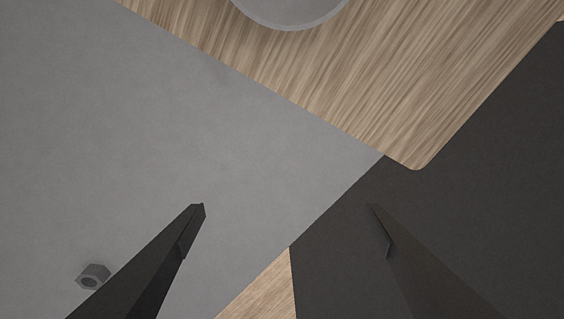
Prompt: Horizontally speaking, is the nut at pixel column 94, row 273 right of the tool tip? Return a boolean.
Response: false

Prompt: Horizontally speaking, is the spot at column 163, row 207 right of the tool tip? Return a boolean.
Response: false

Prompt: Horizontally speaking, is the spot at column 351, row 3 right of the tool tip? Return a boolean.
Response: true

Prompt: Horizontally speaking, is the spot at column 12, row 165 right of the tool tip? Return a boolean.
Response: false

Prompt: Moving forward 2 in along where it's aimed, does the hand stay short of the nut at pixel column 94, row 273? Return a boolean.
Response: true

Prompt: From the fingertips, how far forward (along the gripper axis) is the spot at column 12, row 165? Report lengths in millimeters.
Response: 84 mm ahead.

